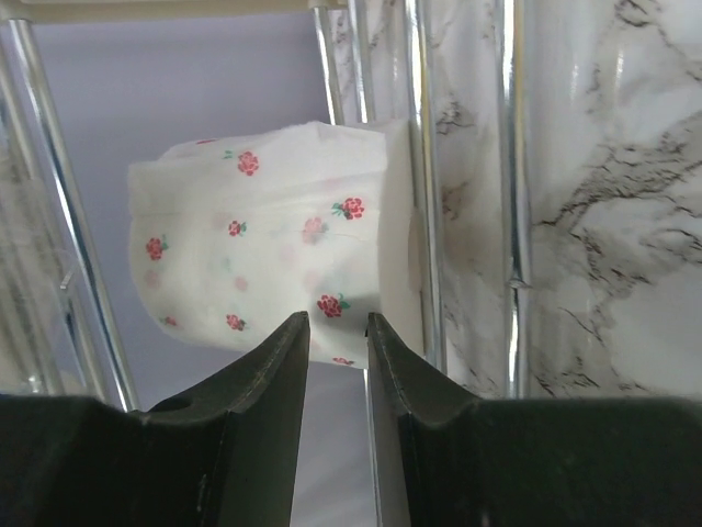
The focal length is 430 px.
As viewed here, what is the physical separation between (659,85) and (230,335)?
0.166 m

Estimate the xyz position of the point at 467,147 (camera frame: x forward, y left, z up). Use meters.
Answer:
(0.201, -0.053, 0.057)

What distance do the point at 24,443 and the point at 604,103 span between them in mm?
158

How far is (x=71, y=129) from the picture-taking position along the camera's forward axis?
307 millimetres

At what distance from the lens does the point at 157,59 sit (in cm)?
32.1

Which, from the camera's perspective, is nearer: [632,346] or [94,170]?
[632,346]

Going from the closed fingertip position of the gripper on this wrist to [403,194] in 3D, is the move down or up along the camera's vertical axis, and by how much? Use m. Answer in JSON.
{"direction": "up", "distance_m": 0.048}

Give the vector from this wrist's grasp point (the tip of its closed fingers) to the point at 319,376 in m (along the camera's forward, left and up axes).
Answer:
(0.256, 0.026, -0.082)

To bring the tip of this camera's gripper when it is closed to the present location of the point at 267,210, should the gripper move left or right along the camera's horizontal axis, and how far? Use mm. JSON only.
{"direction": "left", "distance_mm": 27}

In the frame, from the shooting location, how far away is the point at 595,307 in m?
0.151

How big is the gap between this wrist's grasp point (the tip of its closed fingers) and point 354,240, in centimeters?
2.9

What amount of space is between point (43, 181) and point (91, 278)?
8.2 cm

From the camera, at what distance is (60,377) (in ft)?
0.522

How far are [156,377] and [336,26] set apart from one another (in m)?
0.307

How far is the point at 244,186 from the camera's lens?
0.171 meters

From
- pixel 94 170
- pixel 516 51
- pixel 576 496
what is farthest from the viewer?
pixel 94 170

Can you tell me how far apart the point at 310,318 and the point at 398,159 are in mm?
69

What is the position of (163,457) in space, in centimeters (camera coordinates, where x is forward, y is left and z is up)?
(4.5, 2.0, -2.0)

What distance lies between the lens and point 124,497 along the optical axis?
0.038m

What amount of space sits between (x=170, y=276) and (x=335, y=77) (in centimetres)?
17.7

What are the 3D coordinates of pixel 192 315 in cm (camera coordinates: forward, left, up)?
(18.2, 6.9, -2.0)

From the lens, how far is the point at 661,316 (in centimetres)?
12.9

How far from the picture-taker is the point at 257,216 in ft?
0.549

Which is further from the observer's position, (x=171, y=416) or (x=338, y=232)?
(x=338, y=232)

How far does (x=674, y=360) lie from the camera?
0.128 metres

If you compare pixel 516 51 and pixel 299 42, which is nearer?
pixel 516 51

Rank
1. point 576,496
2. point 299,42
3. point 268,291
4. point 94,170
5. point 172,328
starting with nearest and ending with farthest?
point 576,496 → point 268,291 → point 172,328 → point 94,170 → point 299,42
